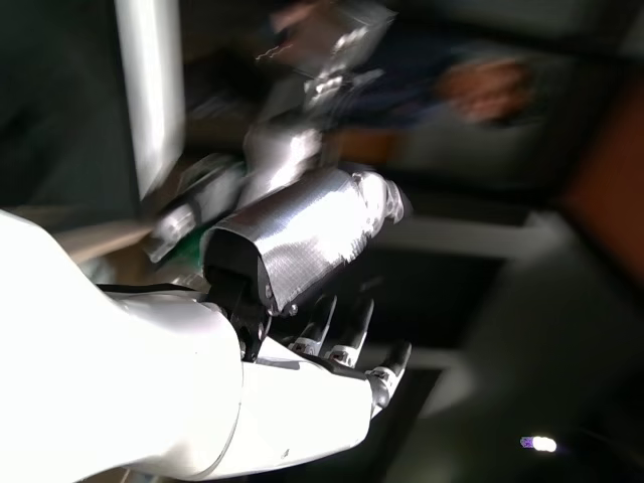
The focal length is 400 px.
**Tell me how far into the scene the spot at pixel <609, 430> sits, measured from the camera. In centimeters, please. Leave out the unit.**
412.7

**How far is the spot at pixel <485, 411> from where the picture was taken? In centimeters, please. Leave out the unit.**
420.7

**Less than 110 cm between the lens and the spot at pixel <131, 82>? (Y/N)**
Y

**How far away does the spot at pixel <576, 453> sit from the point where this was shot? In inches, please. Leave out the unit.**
169.7

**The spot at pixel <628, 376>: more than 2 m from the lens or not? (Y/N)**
Y

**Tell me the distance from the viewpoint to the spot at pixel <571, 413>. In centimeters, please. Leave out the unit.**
440.6

